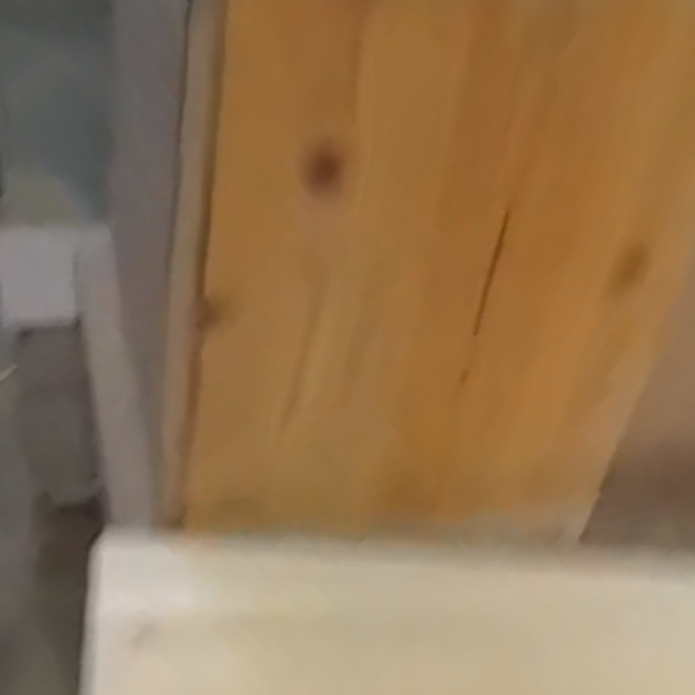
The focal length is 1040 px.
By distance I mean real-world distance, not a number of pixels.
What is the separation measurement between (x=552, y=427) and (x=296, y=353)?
0.593 ft

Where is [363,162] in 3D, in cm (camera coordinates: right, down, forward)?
(0.7, -9.0, 51.7)

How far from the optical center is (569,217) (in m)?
0.571

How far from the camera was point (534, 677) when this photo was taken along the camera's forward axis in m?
0.573

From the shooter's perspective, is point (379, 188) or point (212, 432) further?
point (212, 432)

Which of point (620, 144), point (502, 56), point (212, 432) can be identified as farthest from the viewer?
point (212, 432)

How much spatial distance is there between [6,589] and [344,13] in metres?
1.092

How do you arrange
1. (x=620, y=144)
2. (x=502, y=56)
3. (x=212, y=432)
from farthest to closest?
(x=212, y=432), (x=620, y=144), (x=502, y=56)

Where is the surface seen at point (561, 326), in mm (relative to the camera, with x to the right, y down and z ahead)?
(124, -12, 612)

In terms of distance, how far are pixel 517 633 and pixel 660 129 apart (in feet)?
0.937

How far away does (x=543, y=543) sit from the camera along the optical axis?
0.718m

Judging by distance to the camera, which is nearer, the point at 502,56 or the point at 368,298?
the point at 502,56

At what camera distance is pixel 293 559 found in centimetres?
63.7

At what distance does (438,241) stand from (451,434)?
0.454 feet

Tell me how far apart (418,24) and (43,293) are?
1014 millimetres

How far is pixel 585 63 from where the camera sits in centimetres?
51.7

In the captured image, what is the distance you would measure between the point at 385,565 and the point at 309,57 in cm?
31.6

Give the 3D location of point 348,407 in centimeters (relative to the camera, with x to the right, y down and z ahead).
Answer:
(0.0, 3.5, 61.0)

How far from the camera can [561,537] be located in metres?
0.718

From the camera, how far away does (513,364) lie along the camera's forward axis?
2.036 ft

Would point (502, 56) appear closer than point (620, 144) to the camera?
Yes

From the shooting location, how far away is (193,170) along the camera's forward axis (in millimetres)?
508

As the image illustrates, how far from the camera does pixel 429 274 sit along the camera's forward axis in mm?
569
